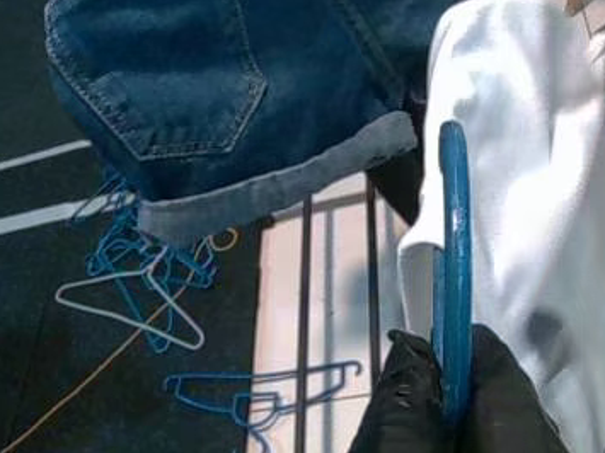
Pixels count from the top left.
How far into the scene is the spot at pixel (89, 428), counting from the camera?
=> 115.3 centimetres
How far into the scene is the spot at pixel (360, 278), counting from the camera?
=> 116.2 centimetres
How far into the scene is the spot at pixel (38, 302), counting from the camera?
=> 136.2 centimetres
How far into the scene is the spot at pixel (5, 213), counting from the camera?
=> 154.2 centimetres
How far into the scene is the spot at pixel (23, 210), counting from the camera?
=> 153.2 centimetres
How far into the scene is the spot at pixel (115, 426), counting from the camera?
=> 113.8 centimetres
